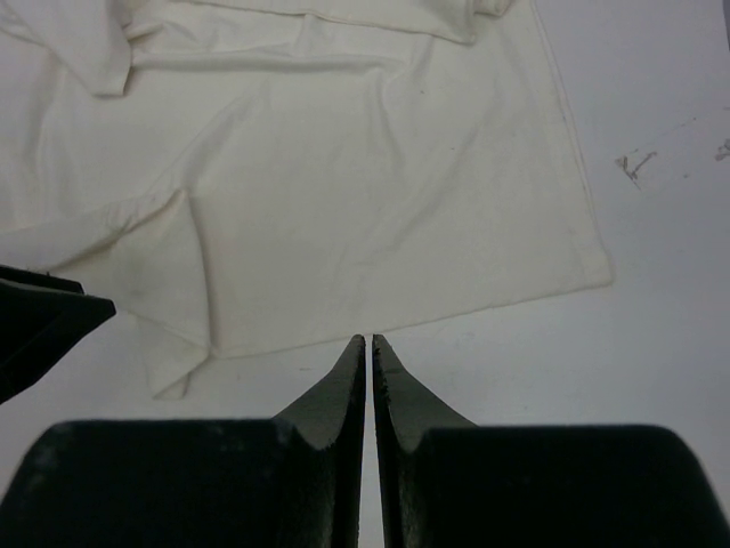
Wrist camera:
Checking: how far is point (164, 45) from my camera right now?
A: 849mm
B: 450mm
B
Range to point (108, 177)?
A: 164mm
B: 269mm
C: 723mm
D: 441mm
D
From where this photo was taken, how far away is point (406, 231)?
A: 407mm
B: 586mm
A
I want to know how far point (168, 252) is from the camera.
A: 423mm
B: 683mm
A
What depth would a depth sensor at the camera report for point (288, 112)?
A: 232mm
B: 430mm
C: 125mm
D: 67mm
B
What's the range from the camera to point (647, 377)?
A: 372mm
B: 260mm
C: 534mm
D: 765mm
A
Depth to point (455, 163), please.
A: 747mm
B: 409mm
B
